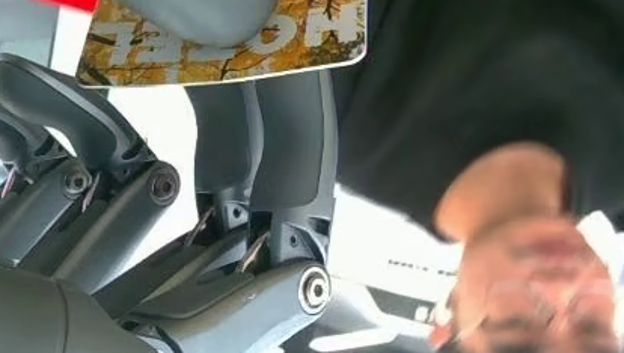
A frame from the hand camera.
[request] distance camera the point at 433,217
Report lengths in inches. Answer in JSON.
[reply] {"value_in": 26}
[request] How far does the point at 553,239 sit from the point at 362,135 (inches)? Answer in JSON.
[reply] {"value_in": 8}
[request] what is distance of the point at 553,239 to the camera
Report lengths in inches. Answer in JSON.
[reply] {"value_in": 22}
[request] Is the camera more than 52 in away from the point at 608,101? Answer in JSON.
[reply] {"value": false}
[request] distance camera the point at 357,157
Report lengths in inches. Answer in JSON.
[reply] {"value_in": 27}
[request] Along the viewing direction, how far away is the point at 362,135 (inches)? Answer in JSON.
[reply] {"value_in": 27}
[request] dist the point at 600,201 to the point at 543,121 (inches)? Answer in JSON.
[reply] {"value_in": 4}
